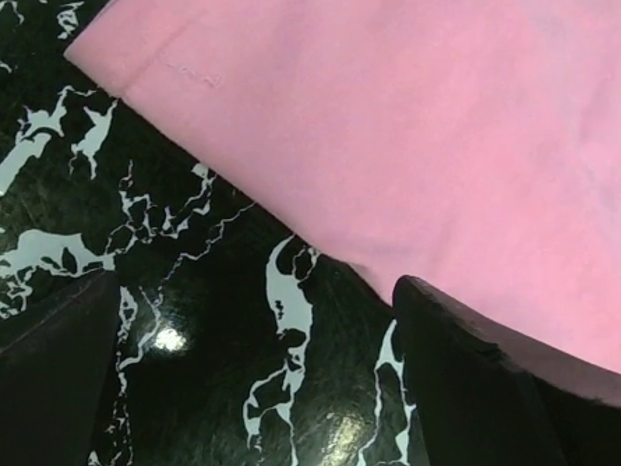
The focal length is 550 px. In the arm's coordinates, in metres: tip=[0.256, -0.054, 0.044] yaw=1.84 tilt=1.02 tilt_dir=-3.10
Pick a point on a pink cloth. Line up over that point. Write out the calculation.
Pink cloth: pixel (448, 76)
Spot straight below the gripper: (219, 292)
Gap right in the picture: about 0.093 m
Gap up in the picture: about 0.088 m
Picture right, in the arm's axes = (cos(yaw), sin(yaw)) = (cos(1.84), sin(1.84)) = (-0.266, 0.964)
Picture up, in the arm's axes = (-sin(yaw), cos(yaw)) = (-0.964, -0.266)
Move = gap right * picture right + gap up * picture up = 0.093 * (-0.266, 0.964) + 0.088 * (-0.964, -0.266) = (-0.110, 0.066) m
Goal = tip + move = (0.256, -0.054) + (-0.110, 0.066) = (0.146, 0.012) m
Distance to move = sqrt((-0.110)^2 + 0.066^2) = 0.128 m
Lined up already (within 0.02 m)? 0.128 >= 0.02, so no
